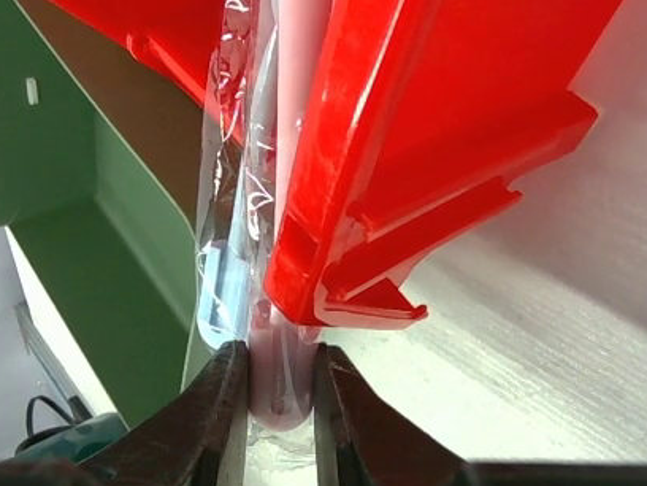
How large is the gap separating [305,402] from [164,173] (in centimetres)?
7.5

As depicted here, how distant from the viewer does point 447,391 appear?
197 millimetres

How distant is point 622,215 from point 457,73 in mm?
65

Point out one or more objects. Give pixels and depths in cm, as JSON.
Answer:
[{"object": "pale blue toothbrush", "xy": [221, 288], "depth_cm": 14.6}]

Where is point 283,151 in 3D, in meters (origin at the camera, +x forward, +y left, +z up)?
(0.117, 0.008, 0.017)

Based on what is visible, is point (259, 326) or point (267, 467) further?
point (267, 467)

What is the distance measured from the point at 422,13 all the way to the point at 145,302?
1.029 ft

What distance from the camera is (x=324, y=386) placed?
0.109 meters

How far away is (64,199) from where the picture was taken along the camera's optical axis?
0.380 metres

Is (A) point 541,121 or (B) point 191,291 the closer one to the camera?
(A) point 541,121

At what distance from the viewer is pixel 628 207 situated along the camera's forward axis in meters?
0.133

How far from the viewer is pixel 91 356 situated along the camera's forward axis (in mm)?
322

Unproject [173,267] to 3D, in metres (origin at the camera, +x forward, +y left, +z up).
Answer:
(0.339, 0.082, -0.014)

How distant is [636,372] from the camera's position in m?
0.144

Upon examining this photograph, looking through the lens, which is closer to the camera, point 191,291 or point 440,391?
point 440,391

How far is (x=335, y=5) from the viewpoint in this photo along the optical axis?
0.070 metres

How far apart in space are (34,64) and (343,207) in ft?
0.921

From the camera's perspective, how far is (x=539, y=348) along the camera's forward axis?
164 millimetres
